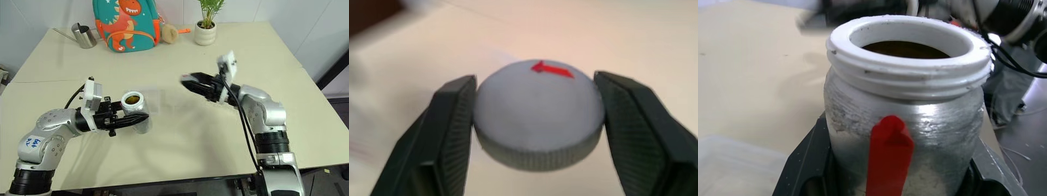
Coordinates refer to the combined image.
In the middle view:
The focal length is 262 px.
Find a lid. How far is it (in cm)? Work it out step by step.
Position in the image: (537, 112)
Edges: (474, 108), (603, 123)
Size in the image = √((603 − 474)² + (123 − 108)²) = 130 px
Real size ≈ 4.3 cm
Depth = focal length × real size ÷ size in the image = 262 × 4.3 ÷ 130 = 8.7 cm
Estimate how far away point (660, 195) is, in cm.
6.3
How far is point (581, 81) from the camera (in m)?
0.10
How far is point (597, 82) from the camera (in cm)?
9.8
